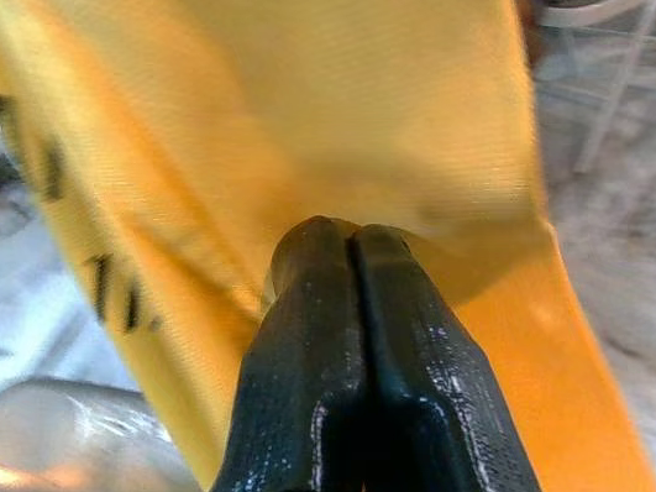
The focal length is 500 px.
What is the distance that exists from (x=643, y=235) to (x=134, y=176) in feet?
3.872

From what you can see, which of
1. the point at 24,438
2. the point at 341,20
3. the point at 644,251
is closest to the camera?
the point at 341,20

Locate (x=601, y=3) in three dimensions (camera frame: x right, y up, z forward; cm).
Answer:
(54.9, 48.9, 101.3)

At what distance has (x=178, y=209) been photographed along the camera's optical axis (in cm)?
8.9

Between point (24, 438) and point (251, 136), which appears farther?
point (24, 438)

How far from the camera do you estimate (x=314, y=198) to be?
0.093 metres

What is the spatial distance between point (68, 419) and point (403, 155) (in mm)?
294

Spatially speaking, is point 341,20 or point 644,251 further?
point 644,251

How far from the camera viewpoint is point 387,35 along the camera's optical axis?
0.246 feet

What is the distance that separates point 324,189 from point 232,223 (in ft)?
0.060

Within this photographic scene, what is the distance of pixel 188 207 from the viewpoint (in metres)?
0.089

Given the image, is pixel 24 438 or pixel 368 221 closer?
pixel 368 221

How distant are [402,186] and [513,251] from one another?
2.4 cm

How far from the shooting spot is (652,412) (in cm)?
85.9

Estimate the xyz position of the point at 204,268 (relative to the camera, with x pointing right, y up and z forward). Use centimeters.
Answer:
(-2.4, -0.4, 9.4)

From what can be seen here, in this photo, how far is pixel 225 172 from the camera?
0.294 ft

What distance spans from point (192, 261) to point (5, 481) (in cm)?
27.2

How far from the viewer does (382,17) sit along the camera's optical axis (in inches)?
2.92

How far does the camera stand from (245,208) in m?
0.093

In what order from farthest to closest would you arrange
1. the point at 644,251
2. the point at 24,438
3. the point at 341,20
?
the point at 644,251 → the point at 24,438 → the point at 341,20

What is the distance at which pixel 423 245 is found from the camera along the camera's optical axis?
9.3 centimetres

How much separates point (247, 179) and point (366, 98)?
0.026 metres

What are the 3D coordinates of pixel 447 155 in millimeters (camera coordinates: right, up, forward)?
(19, 15, 82)
